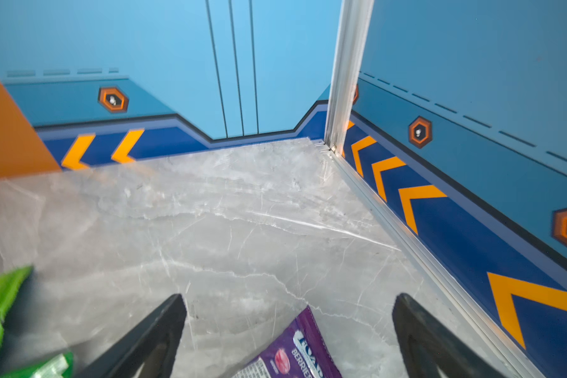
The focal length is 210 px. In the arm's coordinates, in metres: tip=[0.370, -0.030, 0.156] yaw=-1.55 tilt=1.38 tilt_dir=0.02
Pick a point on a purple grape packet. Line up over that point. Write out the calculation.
Purple grape packet: at (296, 356)
Spot straight below the gripper: below the image
Error right in the image ≈ 0.010 m
Error up in the image ≈ 0.014 m
Image right, in the arm's axes = (cos(yaw), sin(yaw)) = (cos(-1.55), sin(-1.55)) = (0.021, -1.000)
Image up, in the arm's axes = (-sin(yaw), cos(yaw)) = (1.000, 0.021)
Move = error right × image right + error up × image up = 0.010 × (0.021, -1.000) + 0.014 × (1.000, 0.021) = (0.014, -0.010) m
New position = tip + move = (0.370, -0.030) + (0.014, -0.010) = (0.384, -0.040) m
Length of the move = √(0.014² + (-0.010)²) = 0.017 m
Lined up before the move (within 0.02 m)? 0.017 < 0.02, so yes
